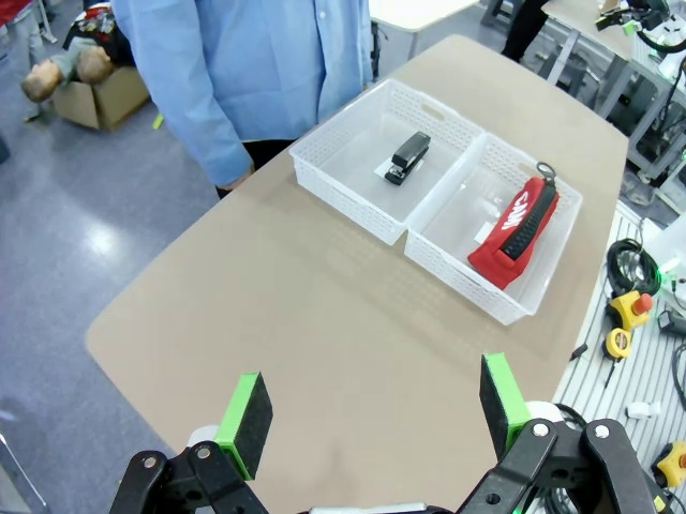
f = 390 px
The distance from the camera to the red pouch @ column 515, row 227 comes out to 52.5 cm.
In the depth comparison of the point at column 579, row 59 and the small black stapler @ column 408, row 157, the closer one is the small black stapler @ column 408, row 157.
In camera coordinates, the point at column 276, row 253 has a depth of 57.1 cm.
